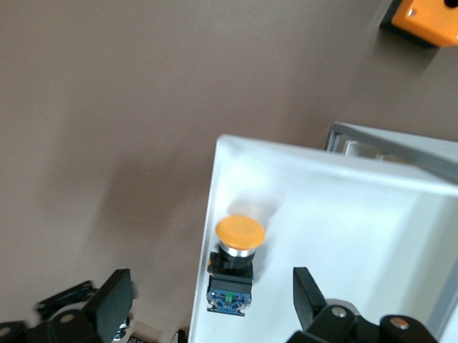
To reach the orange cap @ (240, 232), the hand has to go right.
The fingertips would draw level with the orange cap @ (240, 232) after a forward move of 4.3 centimeters.
